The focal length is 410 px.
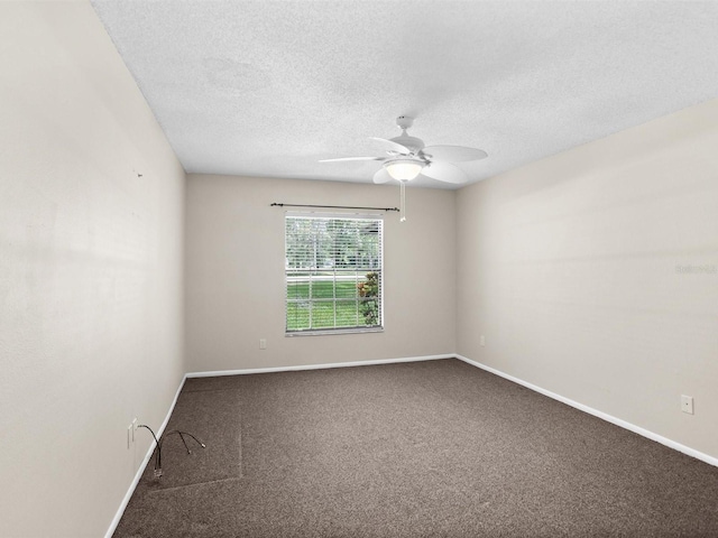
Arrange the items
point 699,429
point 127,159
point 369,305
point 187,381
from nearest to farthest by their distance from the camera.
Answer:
point 127,159
point 699,429
point 187,381
point 369,305

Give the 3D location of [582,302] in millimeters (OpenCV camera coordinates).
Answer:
(1998, 295, 3664)

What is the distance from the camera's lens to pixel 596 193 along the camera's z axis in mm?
3531

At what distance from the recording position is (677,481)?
2.42m

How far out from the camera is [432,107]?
280 cm

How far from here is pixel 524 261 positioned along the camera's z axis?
4410 mm

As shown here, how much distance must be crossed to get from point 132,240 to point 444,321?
4228 millimetres

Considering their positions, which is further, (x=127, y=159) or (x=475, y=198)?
(x=475, y=198)

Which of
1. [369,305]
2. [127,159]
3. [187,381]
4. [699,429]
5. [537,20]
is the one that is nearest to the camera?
[537,20]

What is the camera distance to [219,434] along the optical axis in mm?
3143

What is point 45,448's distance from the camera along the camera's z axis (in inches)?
52.4

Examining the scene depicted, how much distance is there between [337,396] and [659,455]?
259cm

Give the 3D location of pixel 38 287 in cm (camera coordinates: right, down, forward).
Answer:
(-102, 6, 130)

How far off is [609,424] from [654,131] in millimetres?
2303

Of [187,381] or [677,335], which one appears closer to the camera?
[677,335]

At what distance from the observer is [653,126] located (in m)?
3.06

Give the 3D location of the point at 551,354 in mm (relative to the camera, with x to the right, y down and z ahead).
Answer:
(1893, 844, 4039)

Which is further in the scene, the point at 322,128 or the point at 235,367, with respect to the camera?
the point at 235,367

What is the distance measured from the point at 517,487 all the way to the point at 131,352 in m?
2.36

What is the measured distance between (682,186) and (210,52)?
3.15 meters

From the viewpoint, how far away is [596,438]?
9.96ft

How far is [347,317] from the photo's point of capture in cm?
537

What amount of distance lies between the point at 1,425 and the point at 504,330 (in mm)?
4514
